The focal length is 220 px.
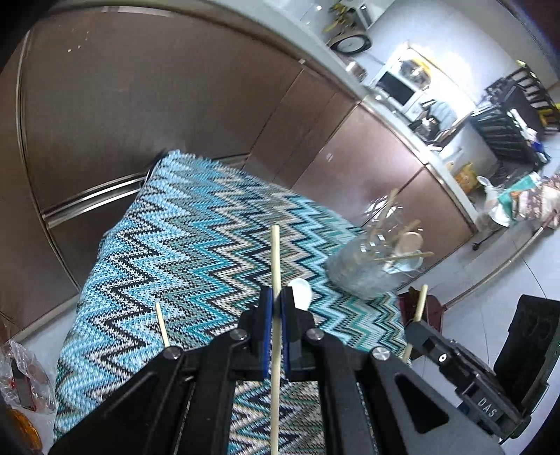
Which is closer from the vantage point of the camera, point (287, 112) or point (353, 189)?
point (287, 112)

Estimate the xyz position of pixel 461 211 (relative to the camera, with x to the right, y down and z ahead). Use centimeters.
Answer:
(91.4, -11.9, 76.7)

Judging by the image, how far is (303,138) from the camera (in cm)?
80.3

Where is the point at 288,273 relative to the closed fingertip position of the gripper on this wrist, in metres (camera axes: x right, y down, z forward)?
(0.018, 0.027, 0.215)

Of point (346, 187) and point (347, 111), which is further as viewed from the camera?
point (346, 187)

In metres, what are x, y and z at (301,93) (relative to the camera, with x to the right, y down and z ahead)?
(0.071, -0.411, 0.521)

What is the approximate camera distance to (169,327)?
205mm

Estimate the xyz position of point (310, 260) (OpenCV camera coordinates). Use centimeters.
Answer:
(6.1, 4.5, 39.0)

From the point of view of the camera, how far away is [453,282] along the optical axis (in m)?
0.729

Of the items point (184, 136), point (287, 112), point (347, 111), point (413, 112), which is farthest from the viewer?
point (413, 112)

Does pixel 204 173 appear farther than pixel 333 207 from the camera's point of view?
No

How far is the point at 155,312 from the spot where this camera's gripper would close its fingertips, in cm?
16.7

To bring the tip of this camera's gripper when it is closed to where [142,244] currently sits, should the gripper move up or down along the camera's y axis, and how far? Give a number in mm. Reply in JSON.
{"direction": "up", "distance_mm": 23}

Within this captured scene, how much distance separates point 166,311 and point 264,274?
0.506 ft

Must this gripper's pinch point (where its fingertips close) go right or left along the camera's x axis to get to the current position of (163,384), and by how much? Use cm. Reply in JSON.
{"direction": "left", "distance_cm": 3.7}

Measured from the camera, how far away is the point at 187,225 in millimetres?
299

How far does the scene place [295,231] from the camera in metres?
0.417

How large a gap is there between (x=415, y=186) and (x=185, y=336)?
3.566ft

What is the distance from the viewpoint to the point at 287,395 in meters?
0.216

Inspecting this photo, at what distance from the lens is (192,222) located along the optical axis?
0.308 meters

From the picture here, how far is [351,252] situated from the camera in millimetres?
343

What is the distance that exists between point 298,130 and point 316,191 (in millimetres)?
518

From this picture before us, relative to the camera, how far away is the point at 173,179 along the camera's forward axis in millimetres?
336

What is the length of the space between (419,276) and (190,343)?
124.2 cm

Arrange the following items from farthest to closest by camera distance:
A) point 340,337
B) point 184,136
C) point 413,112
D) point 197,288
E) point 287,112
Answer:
1. point 413,112
2. point 287,112
3. point 184,136
4. point 340,337
5. point 197,288

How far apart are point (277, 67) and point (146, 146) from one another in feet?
1.051

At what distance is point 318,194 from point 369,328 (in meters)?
0.934
